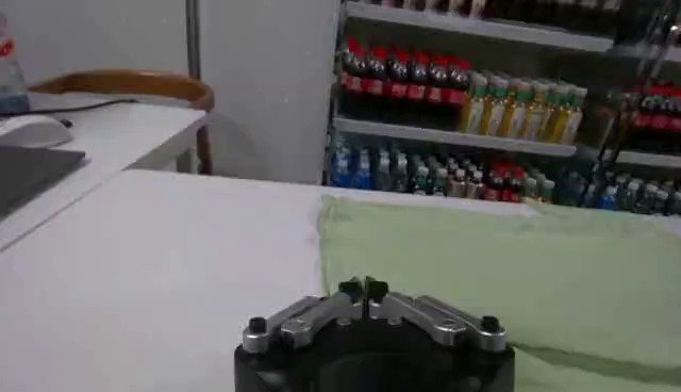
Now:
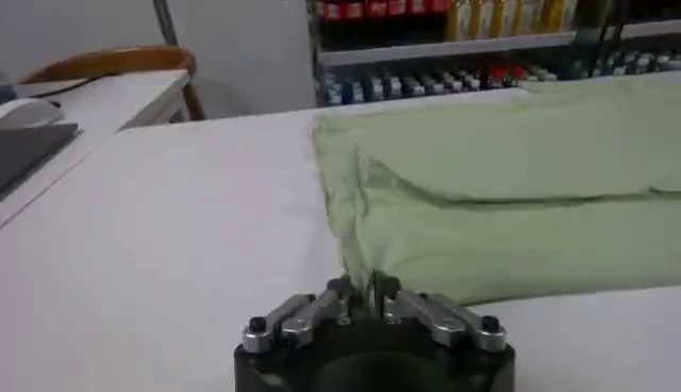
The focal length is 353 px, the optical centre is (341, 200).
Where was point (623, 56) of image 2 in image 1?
[615, 177]
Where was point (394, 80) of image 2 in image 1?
[401, 156]
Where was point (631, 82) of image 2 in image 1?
[632, 220]
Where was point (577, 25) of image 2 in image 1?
[578, 141]
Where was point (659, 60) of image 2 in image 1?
[648, 187]
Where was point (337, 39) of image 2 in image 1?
[354, 109]
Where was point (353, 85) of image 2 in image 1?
[361, 153]
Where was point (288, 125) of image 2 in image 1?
[298, 200]
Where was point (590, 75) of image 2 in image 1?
[585, 189]
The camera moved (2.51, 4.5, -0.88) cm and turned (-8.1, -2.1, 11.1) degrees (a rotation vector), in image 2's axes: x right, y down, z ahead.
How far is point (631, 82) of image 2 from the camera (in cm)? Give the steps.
In image 1: (632, 220)
Lens distortion: small
Without the rotation = (632, 220) rotated by (8.1, 2.1, -11.1) degrees = (652, 110)
Parallax in y = 110 - 82 = 28 px
Pixels from centre = 110 - 200 = -90 px
Depth = (focal length * move down - pixels from centre * move ahead) / parallax = (353 * 4.5 - (-90) * (-0.88)) / 28 = (1588.5 - 79.2) / 28 = 1509.3 / 28 = 53.9 cm
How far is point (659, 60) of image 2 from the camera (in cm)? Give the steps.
In image 1: (648, 187)
Lens distortion: small
Without the rotation = (648, 187) rotated by (8.1, 2.1, -11.1) degrees = (667, 71)
Parallax in y = 71 - 60 = 11 px
Pixels from centre = 71 - 200 = -129 px
Depth = (focal length * move down - pixels from centre * move ahead) / parallax = (353 * 4.5 - (-129) * (-0.88)) / 11 = (1588.5 - 113.52) / 11 = 1474.98 / 11 = 134.1 cm
